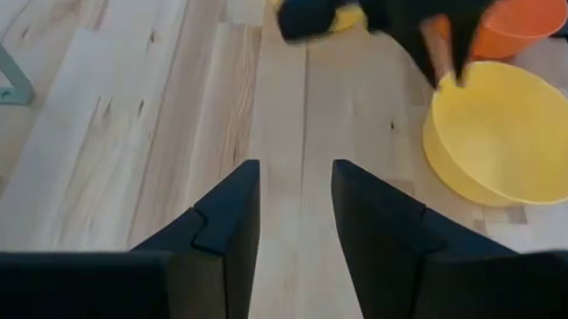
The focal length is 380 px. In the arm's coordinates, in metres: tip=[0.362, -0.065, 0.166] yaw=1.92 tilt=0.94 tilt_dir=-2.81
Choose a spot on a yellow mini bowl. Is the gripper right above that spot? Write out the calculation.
Yellow mini bowl: pixel (508, 137)
Going straight down, the gripper lands at: (273, 287)
Offset right in the image ≈ 0.206 m
Offset up in the image ≈ 0.121 m
Image right, in the arm's axes = (cos(yaw), sin(yaw)) = (cos(1.92), sin(1.92)) = (-0.342, 0.940)
Image up, in the arm's axes = (-sin(yaw), cos(yaw)) = (-0.940, -0.342)
Move = offset right × image right + offset up × image up = 0.206 × (-0.342, 0.940) + 0.121 × (-0.940, -0.342) = (-0.184, 0.152) m
Target = tip + move = (0.362, -0.065) + (-0.184, 0.152) = (0.178, 0.087) m
Length of the move = √((-0.184)² + 0.152²) = 0.239 m
Lined up (within 0.02 m)? 0.239 ≥ 0.02, so no
